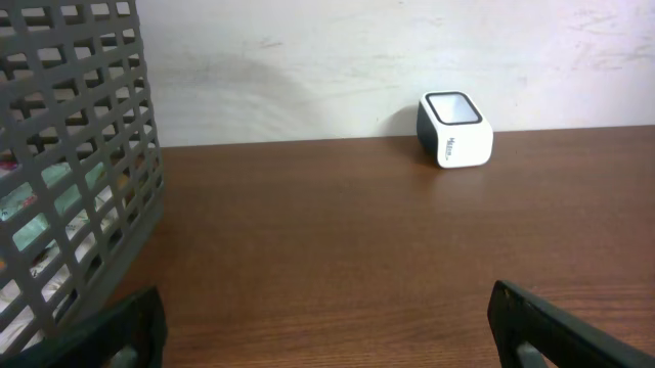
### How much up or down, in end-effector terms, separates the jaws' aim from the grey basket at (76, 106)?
Up by 0.8 inches

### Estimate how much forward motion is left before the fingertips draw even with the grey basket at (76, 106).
Approximately 6.3 inches

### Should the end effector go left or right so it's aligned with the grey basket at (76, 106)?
Left

